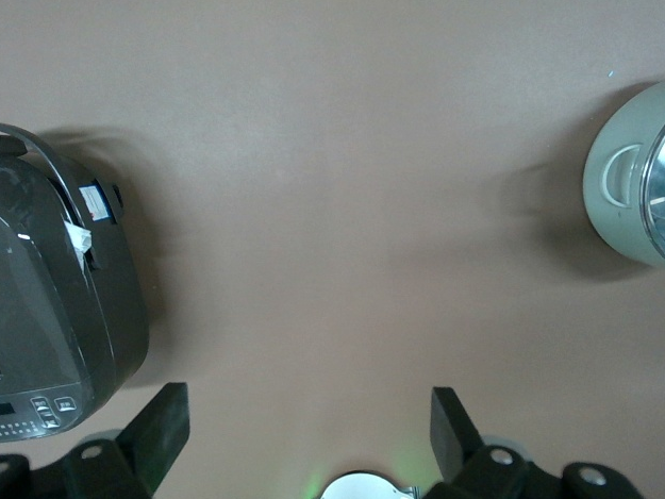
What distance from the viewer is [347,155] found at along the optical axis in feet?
1.934

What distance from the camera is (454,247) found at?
0.612 meters

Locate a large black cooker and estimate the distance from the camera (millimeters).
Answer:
[56,302], 451 millimeters

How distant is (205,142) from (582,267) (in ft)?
1.923

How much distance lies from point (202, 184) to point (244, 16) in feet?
0.773

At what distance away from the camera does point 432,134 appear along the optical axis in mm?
578

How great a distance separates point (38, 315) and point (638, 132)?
70.5 centimetres

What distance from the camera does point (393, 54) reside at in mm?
557

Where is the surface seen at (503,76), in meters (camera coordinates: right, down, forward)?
(0.233, -0.236, 0.557)

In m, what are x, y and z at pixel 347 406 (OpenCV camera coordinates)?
(0.025, 0.261, 0.680)

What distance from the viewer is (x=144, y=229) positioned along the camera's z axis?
626mm

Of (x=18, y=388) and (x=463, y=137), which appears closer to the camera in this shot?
(x=18, y=388)

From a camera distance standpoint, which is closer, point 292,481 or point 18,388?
point 18,388

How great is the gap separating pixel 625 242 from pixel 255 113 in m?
0.520

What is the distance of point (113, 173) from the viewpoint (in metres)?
0.609

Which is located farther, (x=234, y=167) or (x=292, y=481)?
(x=292, y=481)

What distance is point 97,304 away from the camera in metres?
0.495

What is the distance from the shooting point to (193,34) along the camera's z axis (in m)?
0.562
